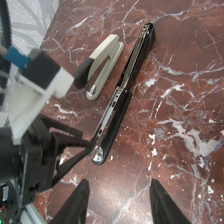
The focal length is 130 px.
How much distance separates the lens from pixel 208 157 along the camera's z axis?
0.169 meters

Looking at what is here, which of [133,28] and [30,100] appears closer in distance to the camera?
[30,100]

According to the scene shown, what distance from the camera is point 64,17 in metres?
0.535

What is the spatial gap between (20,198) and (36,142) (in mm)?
54

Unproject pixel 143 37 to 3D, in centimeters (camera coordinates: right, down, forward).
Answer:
(6.7, -14.6, 26.0)

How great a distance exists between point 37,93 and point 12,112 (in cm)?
3.1

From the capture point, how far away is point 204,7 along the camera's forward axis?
233mm

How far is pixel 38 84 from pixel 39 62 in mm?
21

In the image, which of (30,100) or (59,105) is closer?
(30,100)

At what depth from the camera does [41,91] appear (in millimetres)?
138

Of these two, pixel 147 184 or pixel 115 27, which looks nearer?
pixel 147 184

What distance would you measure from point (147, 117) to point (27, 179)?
188 millimetres

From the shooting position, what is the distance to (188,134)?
0.189 m

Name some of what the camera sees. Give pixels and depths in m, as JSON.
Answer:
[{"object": "table", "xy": [195, 58], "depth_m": 0.216}]

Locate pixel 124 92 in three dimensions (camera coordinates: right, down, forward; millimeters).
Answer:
(24, -37, 249)

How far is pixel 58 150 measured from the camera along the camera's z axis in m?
0.151

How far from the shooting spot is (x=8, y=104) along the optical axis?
13.4cm

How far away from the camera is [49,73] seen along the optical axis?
13.9 centimetres
